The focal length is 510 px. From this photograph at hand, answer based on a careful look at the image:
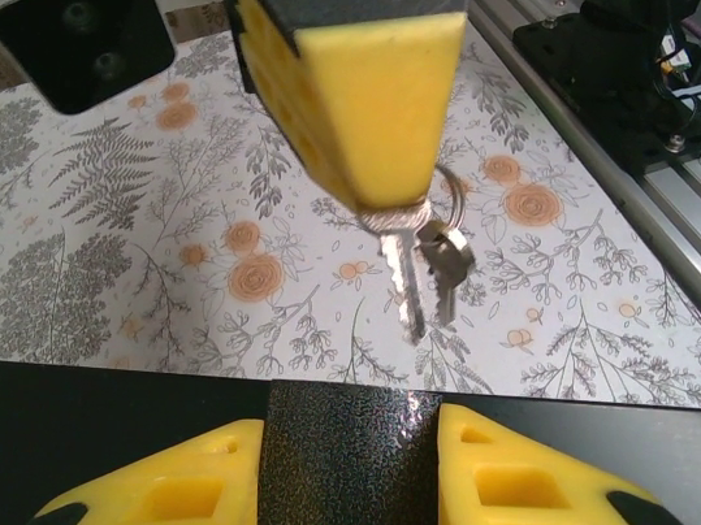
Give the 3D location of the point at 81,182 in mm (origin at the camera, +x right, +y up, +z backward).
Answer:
(-238, 71, -437)

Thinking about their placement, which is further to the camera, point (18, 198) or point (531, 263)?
point (18, 198)

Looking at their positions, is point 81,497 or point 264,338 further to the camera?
point 264,338

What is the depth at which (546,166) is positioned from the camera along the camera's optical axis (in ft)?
1.255

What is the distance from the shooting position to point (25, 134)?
0.489 meters

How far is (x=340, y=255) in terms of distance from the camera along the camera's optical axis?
14.07 inches

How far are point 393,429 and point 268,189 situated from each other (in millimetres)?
337

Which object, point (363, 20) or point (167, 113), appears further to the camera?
point (167, 113)

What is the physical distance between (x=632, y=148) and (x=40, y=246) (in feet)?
1.512

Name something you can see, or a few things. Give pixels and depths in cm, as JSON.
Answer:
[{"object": "key", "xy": [406, 283], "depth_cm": 10.2}]

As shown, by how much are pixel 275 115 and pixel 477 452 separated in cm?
10.6

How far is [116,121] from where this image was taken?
0.482 metres

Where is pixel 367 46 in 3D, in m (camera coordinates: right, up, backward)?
(0.003, 0.042, -0.097)

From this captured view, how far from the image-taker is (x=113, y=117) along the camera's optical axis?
0.487m

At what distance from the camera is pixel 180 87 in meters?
0.503

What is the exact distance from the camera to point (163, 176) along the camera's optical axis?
1.405 feet

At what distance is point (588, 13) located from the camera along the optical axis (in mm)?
378

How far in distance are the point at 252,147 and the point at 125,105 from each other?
16.4 cm
